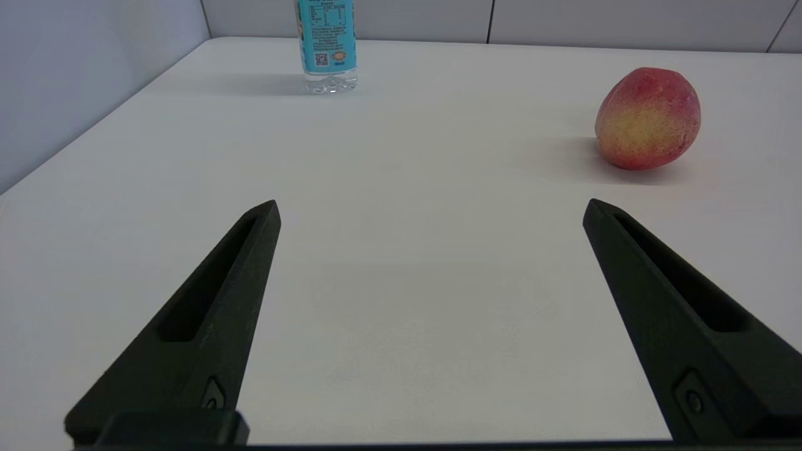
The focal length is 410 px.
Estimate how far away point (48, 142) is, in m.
0.332
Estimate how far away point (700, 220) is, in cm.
28.3
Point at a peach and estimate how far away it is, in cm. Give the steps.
Position in the image: (650, 113)
Edge pixels: (647, 67), (647, 168)
Size in the image = 168 - 67 = 101 px
True size ~ 7.5 cm
Depth = focal length * true size / size in the image = 410 * 7.5 / 101 = 30.4 cm
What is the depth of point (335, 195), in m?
0.298
